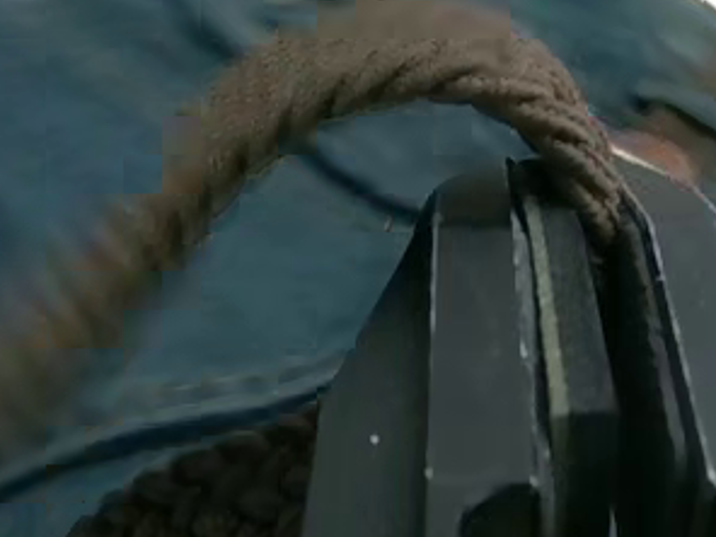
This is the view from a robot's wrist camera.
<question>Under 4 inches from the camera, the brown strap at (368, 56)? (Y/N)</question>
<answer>Y</answer>
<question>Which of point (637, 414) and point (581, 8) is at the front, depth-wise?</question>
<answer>point (637, 414)</answer>
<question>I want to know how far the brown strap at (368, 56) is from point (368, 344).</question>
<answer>approx. 1 inch</answer>
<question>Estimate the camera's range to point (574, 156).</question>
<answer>approx. 3 inches</answer>
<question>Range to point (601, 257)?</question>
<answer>approx. 3 inches</answer>
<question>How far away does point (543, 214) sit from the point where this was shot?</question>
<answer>approx. 3 inches</answer>
